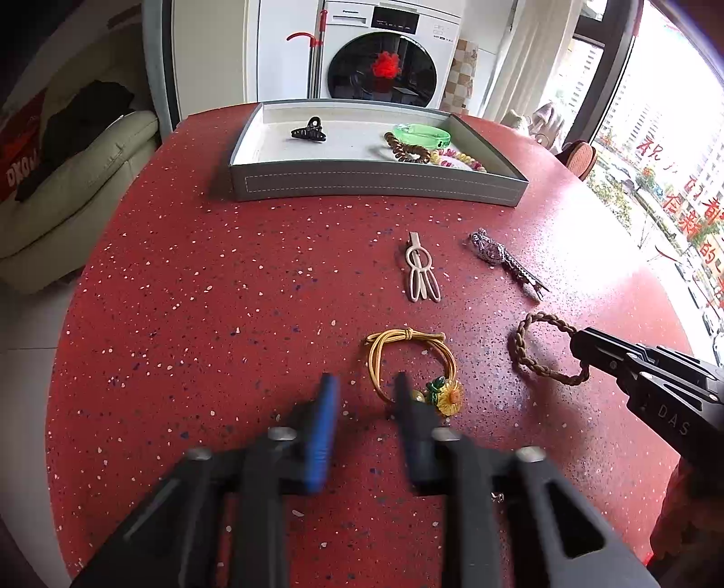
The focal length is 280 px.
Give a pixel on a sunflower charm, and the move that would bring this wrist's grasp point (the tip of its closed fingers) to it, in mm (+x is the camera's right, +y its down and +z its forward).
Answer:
(450, 397), offset (44, 11, 4)

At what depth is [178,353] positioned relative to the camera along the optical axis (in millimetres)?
137

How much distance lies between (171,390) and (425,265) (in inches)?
7.25

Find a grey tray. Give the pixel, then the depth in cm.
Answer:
(380, 183), 22.5 cm

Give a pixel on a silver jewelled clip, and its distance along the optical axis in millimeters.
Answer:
(505, 263), 211 millimeters

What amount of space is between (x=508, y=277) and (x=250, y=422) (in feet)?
0.681

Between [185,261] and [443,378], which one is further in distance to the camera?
[185,261]

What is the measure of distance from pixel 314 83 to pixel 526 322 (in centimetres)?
109.6

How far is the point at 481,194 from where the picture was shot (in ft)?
0.817

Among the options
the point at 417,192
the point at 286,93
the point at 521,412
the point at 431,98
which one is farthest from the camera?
the point at 431,98

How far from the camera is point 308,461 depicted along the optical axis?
0.219 feet

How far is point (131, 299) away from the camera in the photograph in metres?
0.150

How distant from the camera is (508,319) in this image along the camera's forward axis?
180 mm

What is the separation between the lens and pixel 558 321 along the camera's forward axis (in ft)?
0.555

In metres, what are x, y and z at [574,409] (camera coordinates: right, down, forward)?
(0.147, 0.070, 0.146)

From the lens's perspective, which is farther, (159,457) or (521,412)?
(521,412)

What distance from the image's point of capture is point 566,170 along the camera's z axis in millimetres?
420

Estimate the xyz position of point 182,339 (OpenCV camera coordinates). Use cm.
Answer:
(-10.9, 1.8, 14.1)

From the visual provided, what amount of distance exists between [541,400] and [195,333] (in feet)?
0.722

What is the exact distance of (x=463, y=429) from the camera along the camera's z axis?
13.4 cm

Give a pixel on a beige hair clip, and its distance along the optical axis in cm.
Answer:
[420, 274], 18.5 cm
